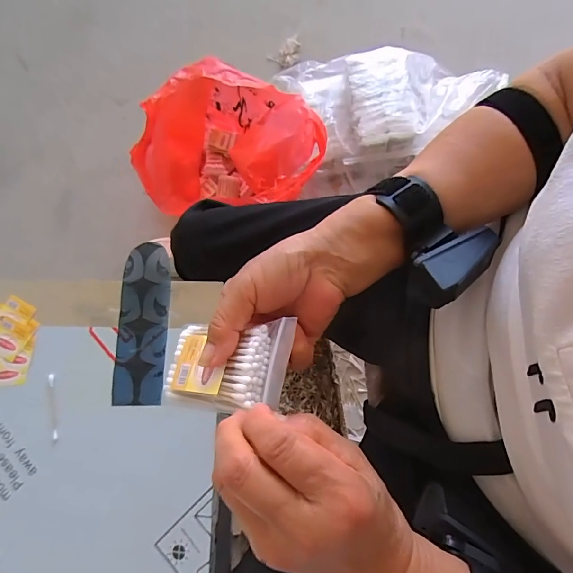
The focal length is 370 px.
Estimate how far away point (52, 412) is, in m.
0.428
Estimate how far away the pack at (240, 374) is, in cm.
24.5
